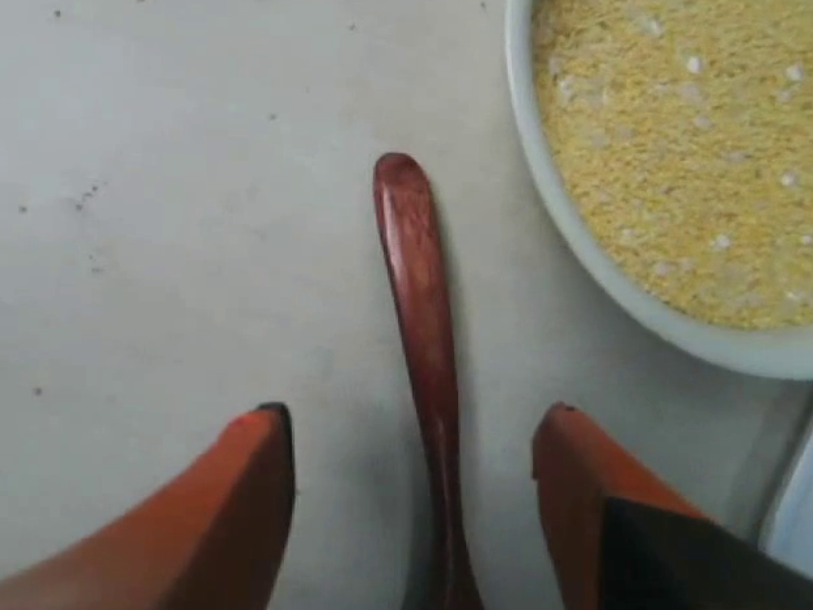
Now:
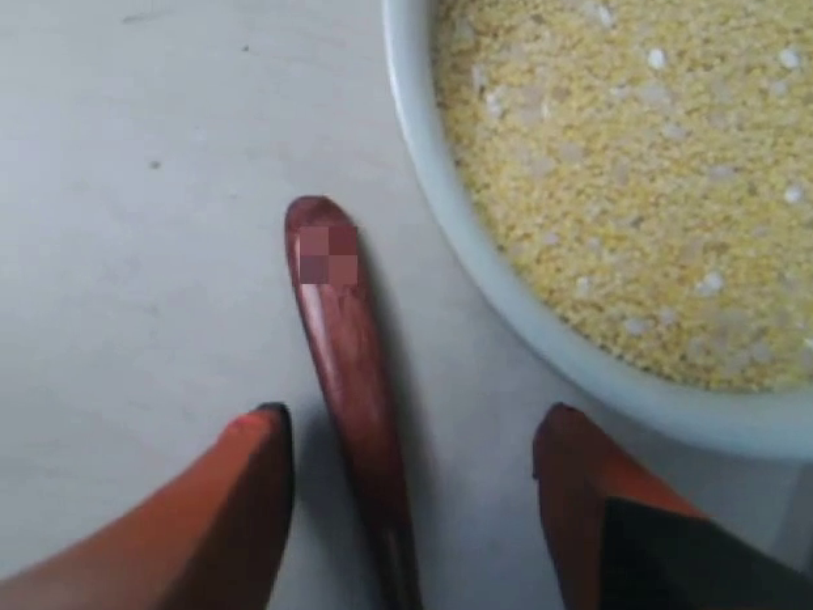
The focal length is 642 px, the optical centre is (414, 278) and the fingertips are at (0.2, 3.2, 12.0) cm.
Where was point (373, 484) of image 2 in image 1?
[431, 392]
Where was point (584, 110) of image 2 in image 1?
[635, 100]
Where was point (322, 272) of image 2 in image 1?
[404, 217]
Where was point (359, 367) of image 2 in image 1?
[428, 295]
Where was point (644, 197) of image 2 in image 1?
[676, 171]
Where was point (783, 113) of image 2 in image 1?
[786, 115]
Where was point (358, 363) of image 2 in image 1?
[428, 291]
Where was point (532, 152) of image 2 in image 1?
[593, 129]
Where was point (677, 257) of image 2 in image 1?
[697, 220]
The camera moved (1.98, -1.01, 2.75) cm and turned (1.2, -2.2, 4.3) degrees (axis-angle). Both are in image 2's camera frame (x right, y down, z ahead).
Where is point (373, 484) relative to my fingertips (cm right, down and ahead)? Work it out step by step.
Match in image 1: (431, 392)
Lens distortion: small
Without the rotation = (431, 392) rotated by (-1.2, 2.2, -4.3) degrees = (465, 404)
Parallax in x = 465 - 373 = 92 px
Pixels from centre = 465 - 414 = 51 px
Depth = (focal length × move right - pixels from centre × move ahead) / parallax = (642 × 1.98 - 51 × 2.75) / 92 = (1271.16 - 140.25) / 92 = 1130.91 / 92 = 12.3 cm
Right of the camera = (x - centre x) × depth / focal length = (373 - 414) × 12.3 / 642 = -0.8 cm
Down from the camera = (y - centre y) × depth / focal length = (484 - 278) × 12.3 / 642 = 3.9 cm
Offset = (right, down, depth) - fingertips = (-0.8, 3.9, 12.3) - (0.2, 3.2, 12.0) = (-1.0, 0.7, 0.3) cm
Would closing now pinch that exact spot? yes
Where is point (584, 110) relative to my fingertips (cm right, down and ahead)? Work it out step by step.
Match in image 1: (635, 100)
Lens distortion: small
Without the rotation = (635, 100) rotated by (-1.2, 2.2, -4.3) degrees = (648, 95)
Parallax in x = 648 - 584 = 64 px
Pixels from centre = 648 - 414 = 234 px
Depth = (focal length × move right - pixels from centre × move ahead) / parallax = (642 × 1.98 - 234 × 2.75) / 64 = (1271.16 - 643.5) / 64 = 627.66 / 64 = 9.8 cm
Right of the camera = (x - centre x) × depth / focal length = (584 - 414) × 9.8 / 642 = 2.6 cm
Down from the camera = (y - centre y) × depth / focal length = (110 - 278) × 9.8 / 642 = -2.6 cm
Offset = (right, down, depth) - fingertips = (2.6, -2.6, 9.8) - (0.2, 3.2, 12.0) = (2.4, -5.8, -2.2) cm
Would closing now pinch that exact spot? no
